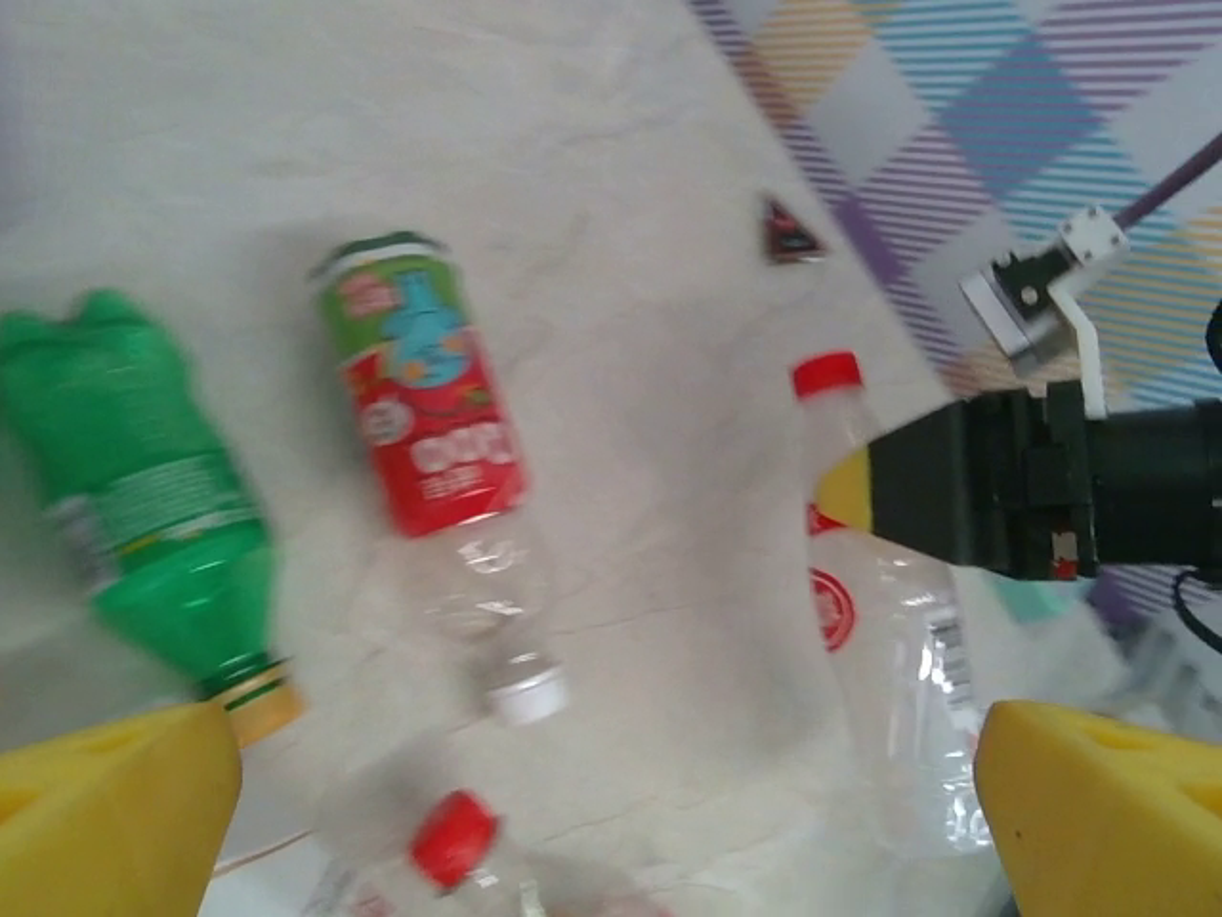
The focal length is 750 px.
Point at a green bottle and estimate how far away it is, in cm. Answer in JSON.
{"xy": [149, 505], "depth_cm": 23.4}
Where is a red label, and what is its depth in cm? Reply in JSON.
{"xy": [833, 602], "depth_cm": 30.8}
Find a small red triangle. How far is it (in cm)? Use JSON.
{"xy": [791, 243], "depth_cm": 55.8}
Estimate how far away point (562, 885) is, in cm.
30.5
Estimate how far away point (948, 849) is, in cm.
27.5
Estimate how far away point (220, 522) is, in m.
0.245
